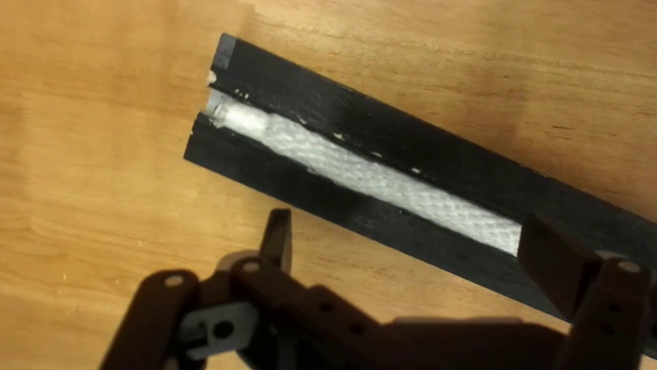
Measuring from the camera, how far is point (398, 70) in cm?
26.1

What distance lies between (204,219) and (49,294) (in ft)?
0.443

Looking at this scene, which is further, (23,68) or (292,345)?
(23,68)

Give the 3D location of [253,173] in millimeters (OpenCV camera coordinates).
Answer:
(-40, -6, 226)

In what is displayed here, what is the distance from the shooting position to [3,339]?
1.082 feet

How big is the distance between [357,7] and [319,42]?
0.030m

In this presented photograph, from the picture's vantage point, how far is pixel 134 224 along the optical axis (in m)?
0.299

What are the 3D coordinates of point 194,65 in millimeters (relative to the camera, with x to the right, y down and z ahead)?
(-84, -75, 269)

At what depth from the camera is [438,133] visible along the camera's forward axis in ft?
0.707

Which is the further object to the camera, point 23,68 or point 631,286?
point 23,68

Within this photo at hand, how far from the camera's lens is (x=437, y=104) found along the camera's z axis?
0.265m

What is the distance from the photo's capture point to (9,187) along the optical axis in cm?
29.8

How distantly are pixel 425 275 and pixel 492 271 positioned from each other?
0.068m

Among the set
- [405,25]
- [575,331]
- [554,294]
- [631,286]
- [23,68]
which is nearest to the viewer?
[575,331]

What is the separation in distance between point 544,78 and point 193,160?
21.0 centimetres

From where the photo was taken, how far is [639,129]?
0.261 m

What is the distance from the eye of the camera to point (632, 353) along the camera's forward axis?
78mm
